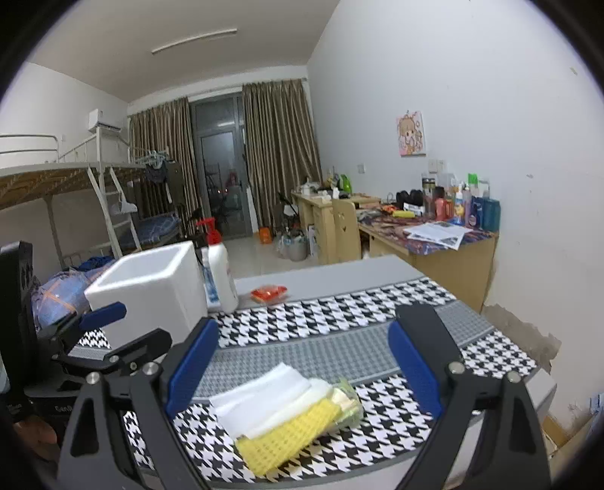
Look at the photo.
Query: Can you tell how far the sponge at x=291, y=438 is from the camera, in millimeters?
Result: about 174 mm
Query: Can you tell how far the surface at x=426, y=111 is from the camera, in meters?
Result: about 1.070 m
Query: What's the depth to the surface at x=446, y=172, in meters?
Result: about 1.078 m
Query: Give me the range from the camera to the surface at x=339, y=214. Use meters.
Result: about 1.311 m
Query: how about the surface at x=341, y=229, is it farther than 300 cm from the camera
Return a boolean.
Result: false
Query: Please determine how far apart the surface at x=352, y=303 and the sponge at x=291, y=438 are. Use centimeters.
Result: about 31.9 cm
